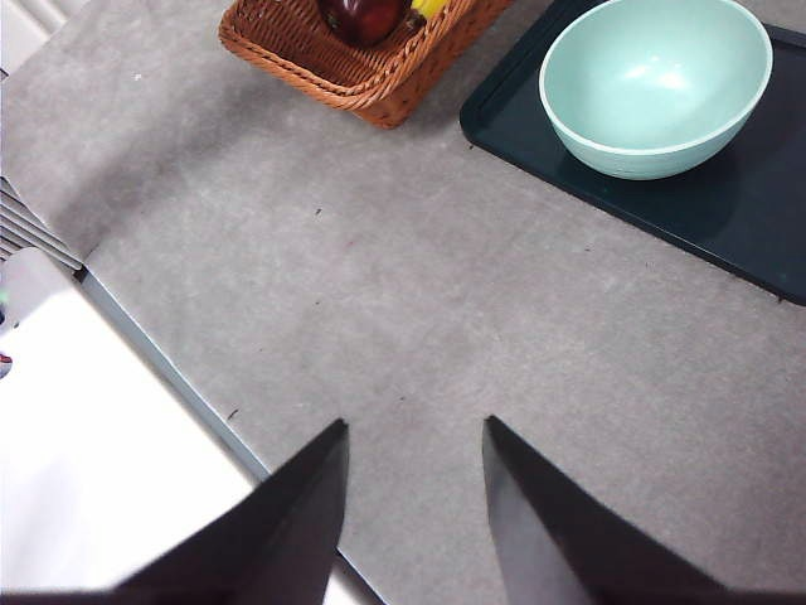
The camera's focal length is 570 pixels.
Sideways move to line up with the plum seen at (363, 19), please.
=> Left by 1.5 inches.
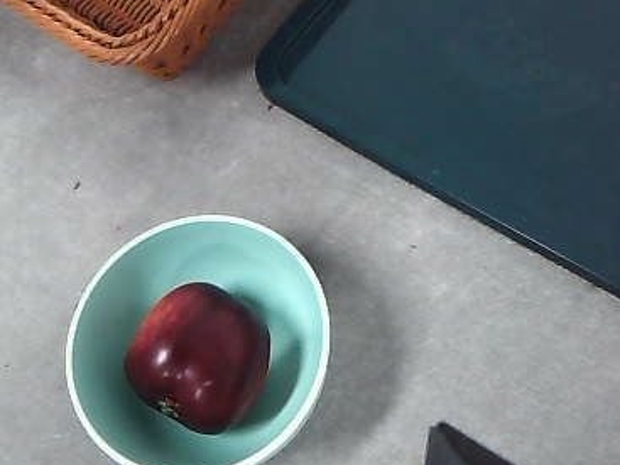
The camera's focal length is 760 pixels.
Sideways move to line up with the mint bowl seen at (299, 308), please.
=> Right by 1.8 inches.
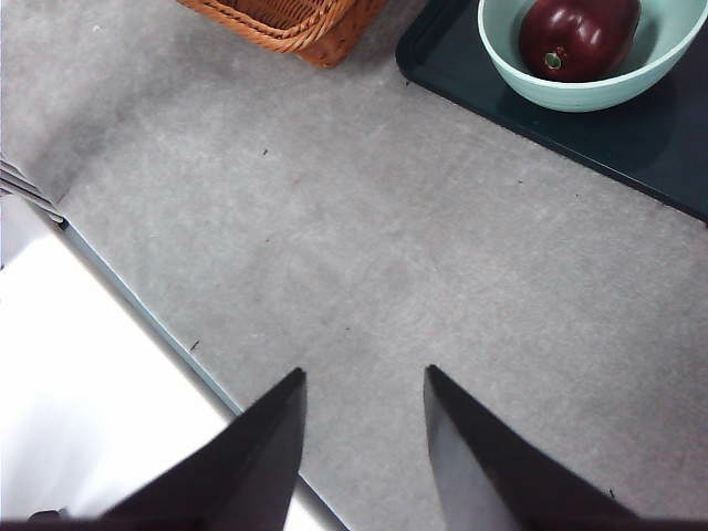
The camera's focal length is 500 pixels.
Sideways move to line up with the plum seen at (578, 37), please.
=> Right by 4.7 inches.
